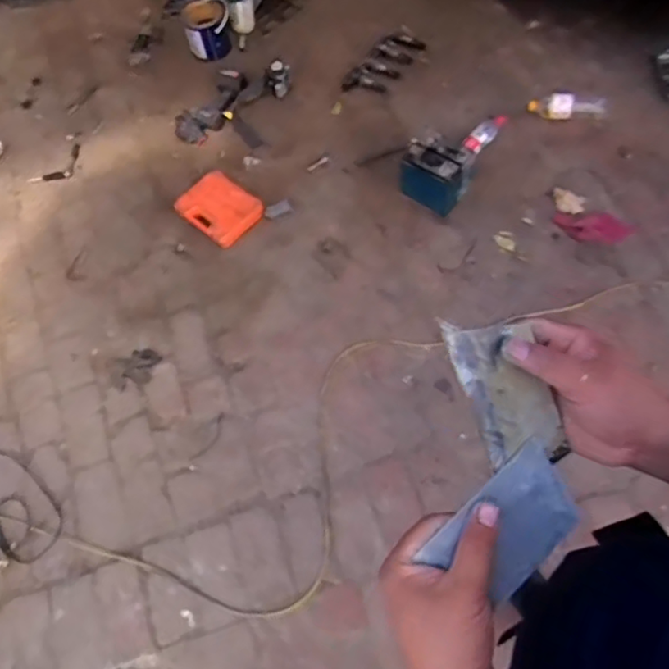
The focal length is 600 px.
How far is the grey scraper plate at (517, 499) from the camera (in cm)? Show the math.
Opposite edges: (415, 564), (538, 441)
Actual size ≈ 13.0 cm
Size in pixels = √((538 − 415)² + (564 − 441)²) = 174 px
Distance = focal length × actual size ÷ size in pixels = 600 × 13.0 ÷ 174 = 44.8 cm
